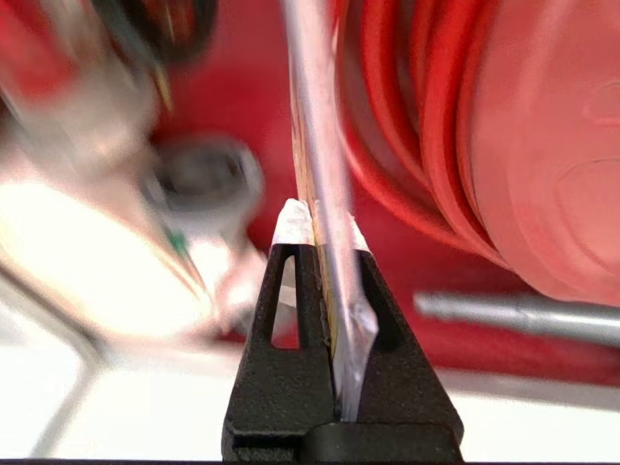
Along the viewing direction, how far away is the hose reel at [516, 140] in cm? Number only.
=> 20
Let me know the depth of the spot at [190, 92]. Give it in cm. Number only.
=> 36
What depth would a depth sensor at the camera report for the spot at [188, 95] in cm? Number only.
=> 36
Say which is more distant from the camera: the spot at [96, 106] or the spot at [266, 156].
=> spot at [266, 156]
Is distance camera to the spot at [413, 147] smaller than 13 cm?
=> no
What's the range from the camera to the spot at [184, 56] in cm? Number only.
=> 22
